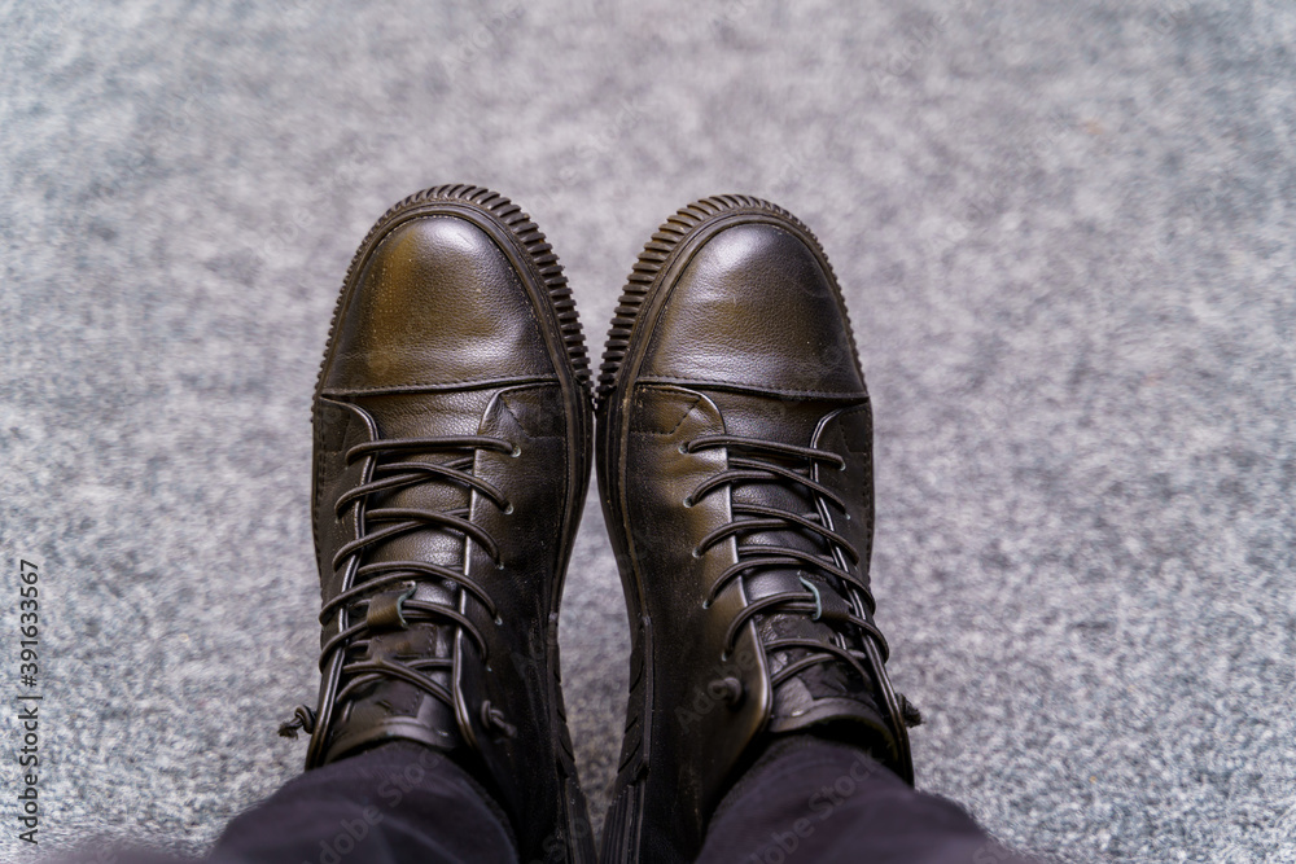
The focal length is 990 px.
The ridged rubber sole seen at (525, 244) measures 107 millimeters across.
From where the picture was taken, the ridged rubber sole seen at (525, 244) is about 387 millimeters away.
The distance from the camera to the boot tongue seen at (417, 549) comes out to 360 millimeters.
